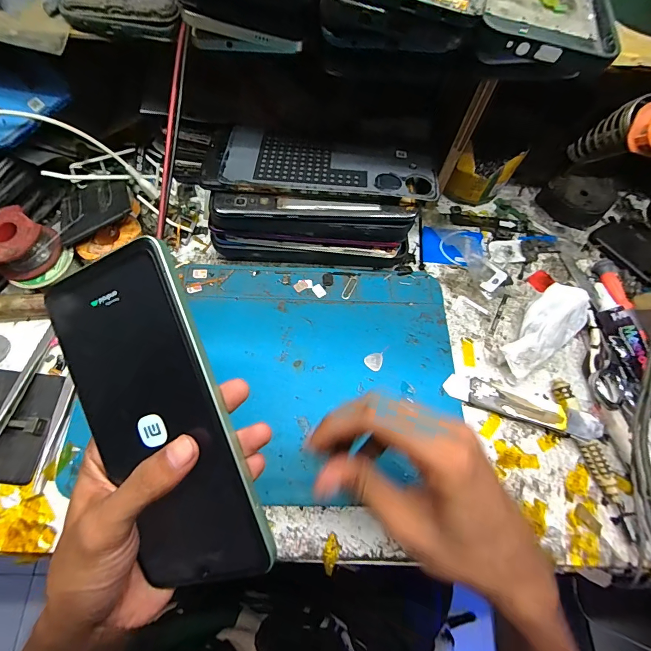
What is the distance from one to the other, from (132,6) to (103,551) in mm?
307

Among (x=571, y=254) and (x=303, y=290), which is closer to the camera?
(x=303, y=290)

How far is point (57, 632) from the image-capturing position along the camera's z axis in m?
0.164

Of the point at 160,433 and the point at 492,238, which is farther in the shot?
the point at 492,238

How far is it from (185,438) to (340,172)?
22.2cm

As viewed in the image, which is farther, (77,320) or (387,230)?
(387,230)

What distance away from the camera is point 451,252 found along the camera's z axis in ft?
1.177

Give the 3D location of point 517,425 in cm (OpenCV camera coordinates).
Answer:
(15.2, 8.0, 29.3)

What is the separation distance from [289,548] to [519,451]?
18.8 centimetres

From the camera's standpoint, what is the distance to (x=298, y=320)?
0.317 metres

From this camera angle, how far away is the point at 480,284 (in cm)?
34.7

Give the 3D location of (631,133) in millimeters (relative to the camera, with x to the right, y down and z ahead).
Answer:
(225, -141, 283)

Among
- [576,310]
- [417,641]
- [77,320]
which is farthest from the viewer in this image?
[417,641]

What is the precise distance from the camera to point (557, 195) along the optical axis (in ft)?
1.234

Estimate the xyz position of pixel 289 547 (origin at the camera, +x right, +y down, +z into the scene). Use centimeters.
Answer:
(-2.4, 15.1, 24.0)

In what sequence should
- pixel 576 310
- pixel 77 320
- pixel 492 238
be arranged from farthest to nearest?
pixel 492 238 → pixel 576 310 → pixel 77 320

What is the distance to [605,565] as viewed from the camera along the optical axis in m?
0.254

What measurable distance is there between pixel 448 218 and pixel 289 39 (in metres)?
0.224

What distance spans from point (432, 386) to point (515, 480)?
0.090m

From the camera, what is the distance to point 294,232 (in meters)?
0.299

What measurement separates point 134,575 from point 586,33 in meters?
0.383

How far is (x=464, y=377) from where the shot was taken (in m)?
0.305

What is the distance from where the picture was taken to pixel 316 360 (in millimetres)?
302
